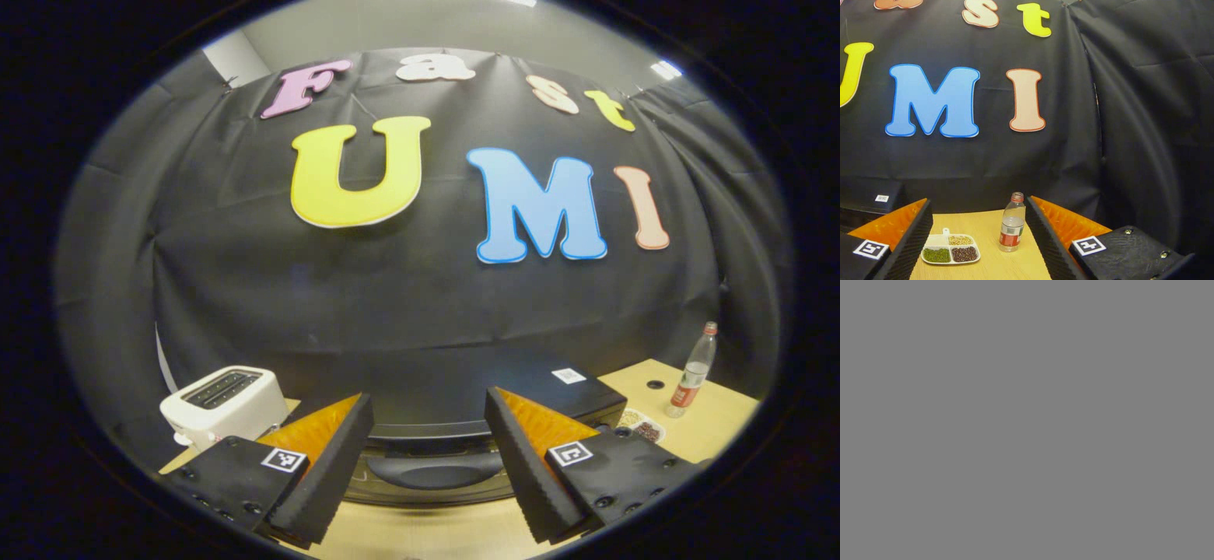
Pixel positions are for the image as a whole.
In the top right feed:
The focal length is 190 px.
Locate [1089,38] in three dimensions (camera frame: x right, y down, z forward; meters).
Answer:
(0.402, -0.625, 0.886)

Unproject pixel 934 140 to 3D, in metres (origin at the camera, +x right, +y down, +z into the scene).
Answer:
(-0.312, 0.007, 0.585)

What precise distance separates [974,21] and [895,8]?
1.219ft

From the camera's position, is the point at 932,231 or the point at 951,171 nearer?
the point at 932,231

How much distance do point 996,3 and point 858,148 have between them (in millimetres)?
979

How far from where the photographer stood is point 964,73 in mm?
619

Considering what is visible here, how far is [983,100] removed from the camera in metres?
0.666

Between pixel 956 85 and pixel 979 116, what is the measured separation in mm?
153

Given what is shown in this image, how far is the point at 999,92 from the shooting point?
70.0cm

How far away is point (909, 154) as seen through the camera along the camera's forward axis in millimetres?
541

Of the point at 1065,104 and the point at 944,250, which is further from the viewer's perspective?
the point at 1065,104

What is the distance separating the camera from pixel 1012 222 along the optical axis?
0.438 metres

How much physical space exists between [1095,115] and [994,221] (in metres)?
0.710

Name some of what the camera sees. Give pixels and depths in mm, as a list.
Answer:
- plastic bottle (1012,222): 438 mm
- oven (856,199): 274 mm

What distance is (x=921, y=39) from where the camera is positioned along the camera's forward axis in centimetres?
52.8

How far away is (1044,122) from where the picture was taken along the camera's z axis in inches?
31.94

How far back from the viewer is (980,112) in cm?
66.3

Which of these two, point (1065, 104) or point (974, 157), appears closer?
point (974, 157)
